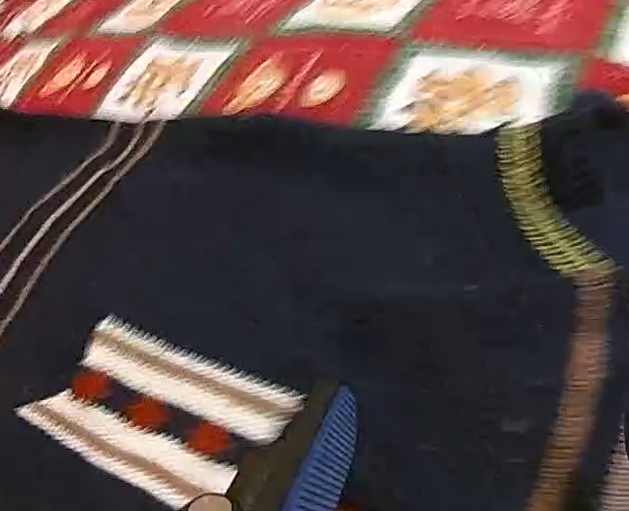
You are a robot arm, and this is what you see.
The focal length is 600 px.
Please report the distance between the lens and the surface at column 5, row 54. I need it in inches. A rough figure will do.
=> about 19 inches
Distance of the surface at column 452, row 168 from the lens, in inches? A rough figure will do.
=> about 8 inches
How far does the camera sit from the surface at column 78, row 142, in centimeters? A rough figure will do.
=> about 32 centimeters
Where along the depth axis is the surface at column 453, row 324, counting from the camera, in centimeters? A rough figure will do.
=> about 17 centimeters
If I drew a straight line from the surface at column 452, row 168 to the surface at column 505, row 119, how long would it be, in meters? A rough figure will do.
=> about 0.05 meters
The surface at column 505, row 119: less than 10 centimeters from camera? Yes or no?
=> no
